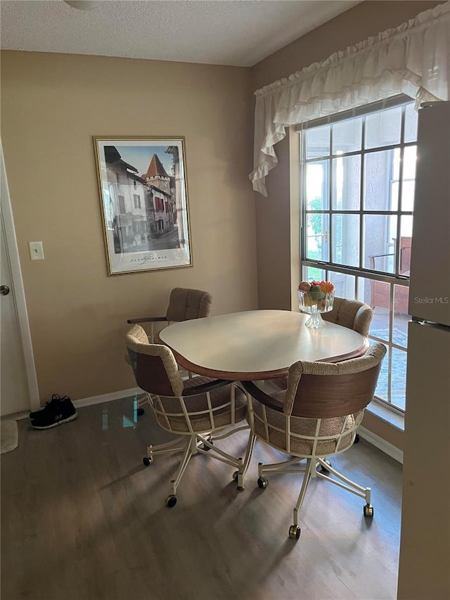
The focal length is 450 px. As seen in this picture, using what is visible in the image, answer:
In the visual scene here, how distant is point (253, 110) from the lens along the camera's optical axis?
3553 mm

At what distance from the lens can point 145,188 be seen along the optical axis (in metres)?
3.35

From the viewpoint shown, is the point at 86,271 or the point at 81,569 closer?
the point at 81,569

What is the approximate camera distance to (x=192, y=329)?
8.69ft

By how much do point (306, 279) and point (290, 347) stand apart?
124 cm

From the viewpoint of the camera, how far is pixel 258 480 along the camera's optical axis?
2.40 meters

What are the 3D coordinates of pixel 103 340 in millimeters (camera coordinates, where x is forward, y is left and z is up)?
(3430, 934, -314)

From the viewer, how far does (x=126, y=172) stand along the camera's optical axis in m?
3.28

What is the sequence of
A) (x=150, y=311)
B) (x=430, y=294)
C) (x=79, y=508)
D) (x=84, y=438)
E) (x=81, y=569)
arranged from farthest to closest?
1. (x=150, y=311)
2. (x=84, y=438)
3. (x=79, y=508)
4. (x=81, y=569)
5. (x=430, y=294)

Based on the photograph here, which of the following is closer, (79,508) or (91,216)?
(79,508)

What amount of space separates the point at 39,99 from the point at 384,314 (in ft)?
8.60

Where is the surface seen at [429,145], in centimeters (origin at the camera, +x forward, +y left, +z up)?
(108, -50, 37)

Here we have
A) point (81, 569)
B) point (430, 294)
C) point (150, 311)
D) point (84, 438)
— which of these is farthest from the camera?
point (150, 311)

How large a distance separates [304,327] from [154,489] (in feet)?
4.02

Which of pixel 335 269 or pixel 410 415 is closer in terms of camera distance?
pixel 410 415

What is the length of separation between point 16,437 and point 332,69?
3.05 metres

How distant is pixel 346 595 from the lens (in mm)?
1733

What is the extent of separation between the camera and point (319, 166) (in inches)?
121

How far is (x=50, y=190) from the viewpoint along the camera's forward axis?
3.09 m

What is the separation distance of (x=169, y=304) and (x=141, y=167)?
1.05 meters

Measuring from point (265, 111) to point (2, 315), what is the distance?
2.37m

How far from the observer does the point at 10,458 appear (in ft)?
9.16

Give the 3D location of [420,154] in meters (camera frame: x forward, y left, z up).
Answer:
(1.11, -0.49, 0.36)
